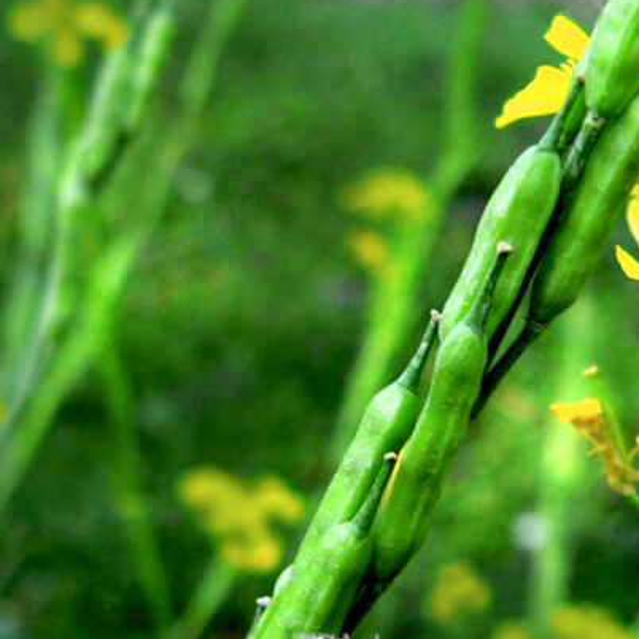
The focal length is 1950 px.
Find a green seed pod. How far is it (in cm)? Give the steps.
Location: (433, 437)
Endpoints: (382, 580), (503, 247)
Size in the image = √((503 - 382)² + (580 - 247)²) = 354 px
Physical size ≈ 1.9 cm
Distance = focal length · physical size / size in the image = 1950 · 1.9 / 354 = 10.5 cm
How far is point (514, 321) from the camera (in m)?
0.109
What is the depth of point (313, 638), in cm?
10.7
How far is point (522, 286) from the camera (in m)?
0.107
